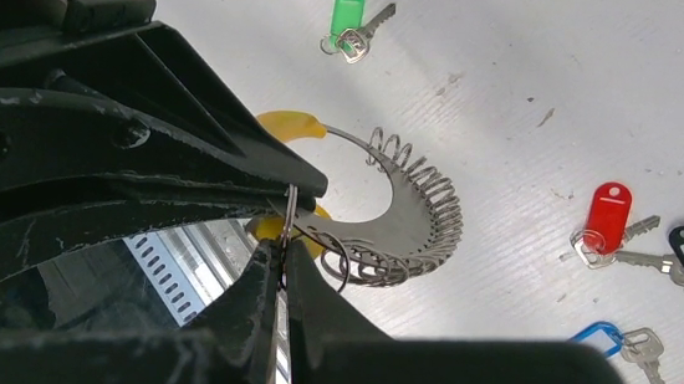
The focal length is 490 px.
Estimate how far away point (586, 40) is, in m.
0.32
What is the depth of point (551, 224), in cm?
33.7
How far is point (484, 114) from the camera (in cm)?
34.5
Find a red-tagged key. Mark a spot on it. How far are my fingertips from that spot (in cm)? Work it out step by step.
Where the fingertips would meet: at (283, 248), depth: about 14.9 cm
Red-tagged key: at (611, 206), depth: about 32.1 cm
Ahead = object depth - fingertip depth = 32.1 - 14.9 = 17.2 cm
Right of the fingertips: about 21.8 cm
Down from the fingertips: about -0.7 cm
Straight-line distance = sqrt(ahead^2 + right^2 + down^2) = sqrt(17.2^2 + 21.8^2 + (-0.7)^2) = 27.8 cm
